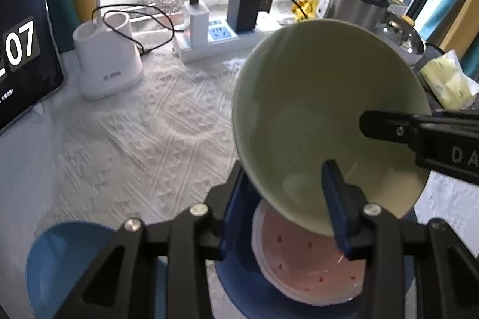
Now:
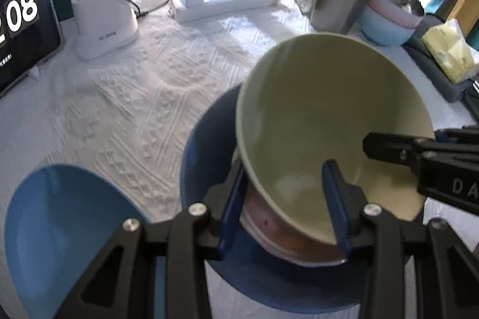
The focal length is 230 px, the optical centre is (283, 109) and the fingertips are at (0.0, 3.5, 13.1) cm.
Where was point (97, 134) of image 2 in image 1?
[110, 182]
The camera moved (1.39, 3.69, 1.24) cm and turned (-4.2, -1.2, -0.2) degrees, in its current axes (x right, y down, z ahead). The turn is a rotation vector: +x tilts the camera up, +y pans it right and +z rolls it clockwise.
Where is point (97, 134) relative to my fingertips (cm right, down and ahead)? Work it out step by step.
Same point in image 1: (110, 182)
Lens distortion: too large to triangulate
Depth ≈ 17.7 cm
Right of the camera ≈ -19.2 cm
Down from the camera ≈ 2.6 cm
Offset = (right, down, depth) − fingertips = (-19.2, 2.6, 17.7) − (0.0, 3.5, 13.1) = (-19.2, -0.9, 4.6) cm
Would the fingertips close on that exact spot? no
